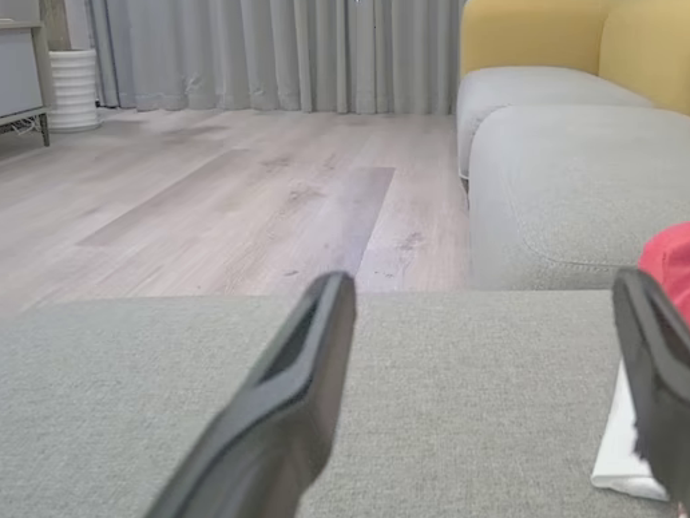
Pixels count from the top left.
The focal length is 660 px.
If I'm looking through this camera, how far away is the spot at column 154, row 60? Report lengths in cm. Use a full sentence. The distance between the lens and the spot at column 154, row 60 is 384.1 centimeters.
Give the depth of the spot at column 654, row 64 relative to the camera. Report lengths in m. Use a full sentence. The depth of the spot at column 654, row 64 is 1.874 meters.
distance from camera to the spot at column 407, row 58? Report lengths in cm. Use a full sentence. Seen from the camera, the spot at column 407, row 58 lies at a depth of 362.5 centimeters.
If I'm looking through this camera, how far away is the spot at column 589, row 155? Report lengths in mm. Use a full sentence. The estimated depth of the spot at column 589, row 155 from the camera is 954 millimeters.
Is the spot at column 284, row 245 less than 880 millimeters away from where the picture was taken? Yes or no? No
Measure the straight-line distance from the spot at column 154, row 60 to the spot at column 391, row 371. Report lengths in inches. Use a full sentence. The vector from the spot at column 154, row 60 to the spot at column 391, row 371 has a length of 149.9 inches.
